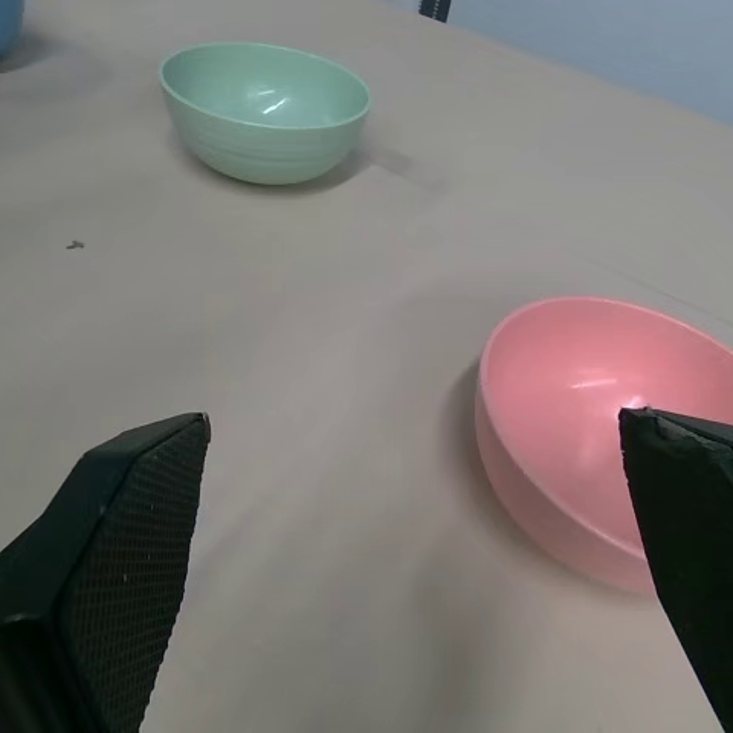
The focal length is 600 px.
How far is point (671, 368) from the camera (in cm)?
26.9
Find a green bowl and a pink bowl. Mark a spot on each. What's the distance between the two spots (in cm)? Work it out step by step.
Green bowl: at (275, 133), depth ≈ 33.3 cm
Pink bowl: at (568, 359), depth ≈ 27.4 cm
Offset in the image plane ≈ 19.0 cm
Depth offset = 33.3 - 27.4 = 5.9 cm
Straight-line distance = √(offset in the image plane² + depth offset²) = √(19.0² + 5.9²) = 19.9 cm
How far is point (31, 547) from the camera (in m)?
0.06
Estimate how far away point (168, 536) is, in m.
0.08
